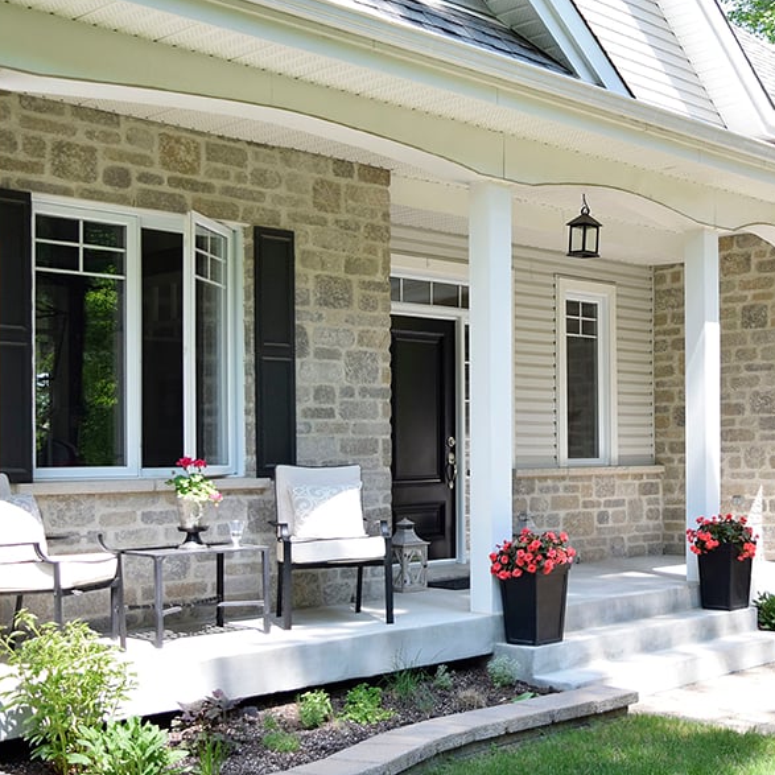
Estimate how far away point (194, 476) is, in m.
7.020
